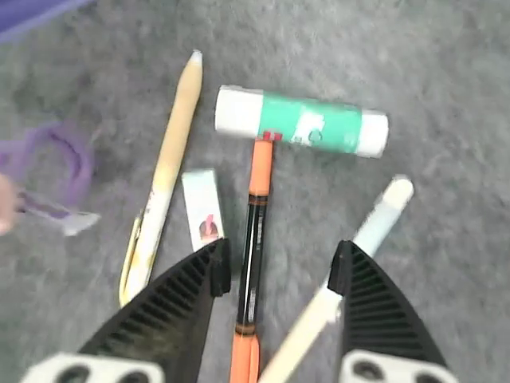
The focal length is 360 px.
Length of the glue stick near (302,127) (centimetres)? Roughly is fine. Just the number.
8
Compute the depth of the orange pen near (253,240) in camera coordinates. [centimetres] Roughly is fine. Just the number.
19
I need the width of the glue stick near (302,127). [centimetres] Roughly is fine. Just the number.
2
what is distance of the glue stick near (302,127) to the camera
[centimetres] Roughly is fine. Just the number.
17
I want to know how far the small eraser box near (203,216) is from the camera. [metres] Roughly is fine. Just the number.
0.18
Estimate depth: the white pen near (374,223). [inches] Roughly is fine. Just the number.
7
